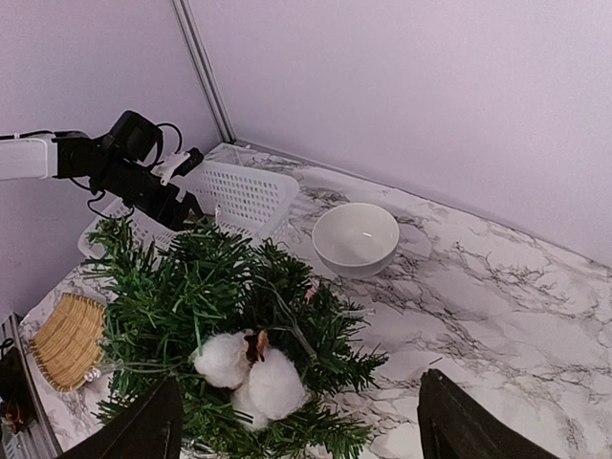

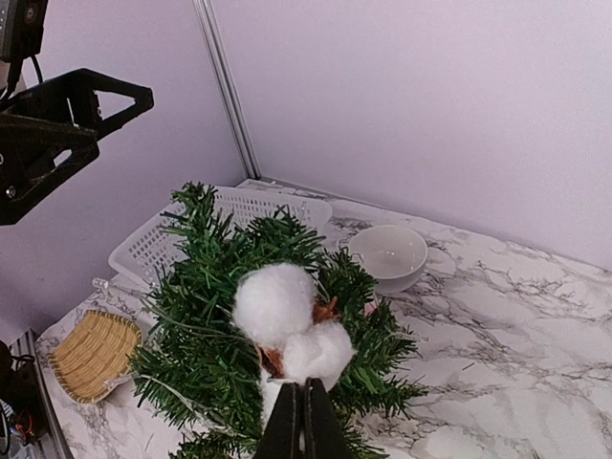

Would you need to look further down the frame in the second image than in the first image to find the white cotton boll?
no
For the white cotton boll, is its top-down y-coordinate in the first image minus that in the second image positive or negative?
positive
